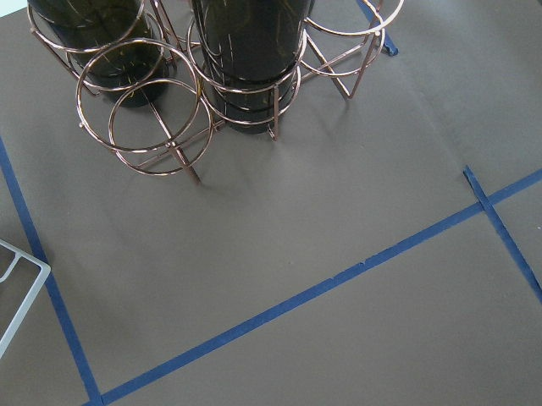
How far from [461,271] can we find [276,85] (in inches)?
9.65

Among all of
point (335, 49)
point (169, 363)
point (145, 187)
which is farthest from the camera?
point (335, 49)

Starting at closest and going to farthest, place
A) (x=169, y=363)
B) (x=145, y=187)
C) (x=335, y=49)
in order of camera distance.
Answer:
1. (x=169, y=363)
2. (x=145, y=187)
3. (x=335, y=49)

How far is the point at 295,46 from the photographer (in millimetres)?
263

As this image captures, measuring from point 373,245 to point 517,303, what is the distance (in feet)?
0.466

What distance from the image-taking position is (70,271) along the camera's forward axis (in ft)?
1.193

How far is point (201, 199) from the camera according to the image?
37.9 centimetres

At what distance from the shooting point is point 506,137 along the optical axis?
1.297 feet

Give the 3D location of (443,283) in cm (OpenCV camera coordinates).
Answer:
(16.0, 7.3, 36.7)

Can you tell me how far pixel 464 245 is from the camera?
1.226ft

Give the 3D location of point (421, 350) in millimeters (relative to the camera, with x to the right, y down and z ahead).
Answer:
(135, 131, 355)

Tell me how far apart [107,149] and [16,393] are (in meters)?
0.234

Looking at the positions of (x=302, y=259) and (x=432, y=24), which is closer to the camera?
(x=302, y=259)

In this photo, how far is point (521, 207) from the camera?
0.381m

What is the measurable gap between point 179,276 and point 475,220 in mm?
287

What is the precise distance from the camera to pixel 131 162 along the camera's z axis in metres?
0.384

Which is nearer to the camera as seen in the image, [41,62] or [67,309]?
[67,309]

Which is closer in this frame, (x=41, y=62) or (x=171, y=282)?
(x=171, y=282)

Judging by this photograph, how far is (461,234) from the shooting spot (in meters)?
0.376

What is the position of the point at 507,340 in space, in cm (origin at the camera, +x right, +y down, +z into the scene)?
(21.5, 12.3, 35.7)

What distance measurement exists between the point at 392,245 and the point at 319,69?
19.2 cm

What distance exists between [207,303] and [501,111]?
1.146ft

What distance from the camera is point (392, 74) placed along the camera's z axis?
407 millimetres
